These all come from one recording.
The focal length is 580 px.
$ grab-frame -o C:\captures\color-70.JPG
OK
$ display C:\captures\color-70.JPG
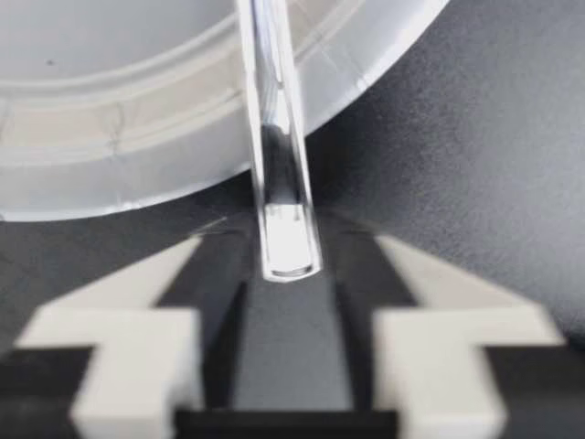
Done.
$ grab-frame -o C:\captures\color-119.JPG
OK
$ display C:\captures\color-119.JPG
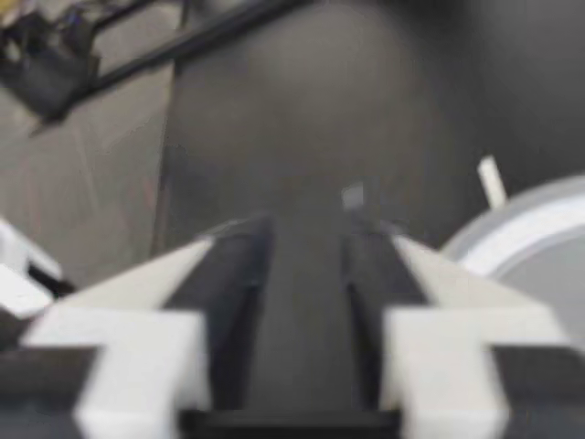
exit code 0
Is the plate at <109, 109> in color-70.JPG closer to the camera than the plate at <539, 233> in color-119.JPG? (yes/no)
yes

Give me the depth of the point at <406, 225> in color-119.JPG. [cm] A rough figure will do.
approximately 44 centimetres

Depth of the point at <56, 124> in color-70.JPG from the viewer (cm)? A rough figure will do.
approximately 14 centimetres

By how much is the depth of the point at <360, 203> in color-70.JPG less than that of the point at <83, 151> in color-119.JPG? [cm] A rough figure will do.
61 centimetres

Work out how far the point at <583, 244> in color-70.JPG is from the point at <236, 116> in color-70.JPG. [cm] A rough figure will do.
approximately 10 centimetres

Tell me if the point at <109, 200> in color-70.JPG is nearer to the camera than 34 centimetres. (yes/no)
yes

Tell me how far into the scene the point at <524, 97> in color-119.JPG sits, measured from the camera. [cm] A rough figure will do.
approximately 45 centimetres

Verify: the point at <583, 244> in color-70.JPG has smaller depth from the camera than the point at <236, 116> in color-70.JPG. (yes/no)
no

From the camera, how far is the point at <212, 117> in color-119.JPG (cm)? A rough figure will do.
approximately 65 centimetres

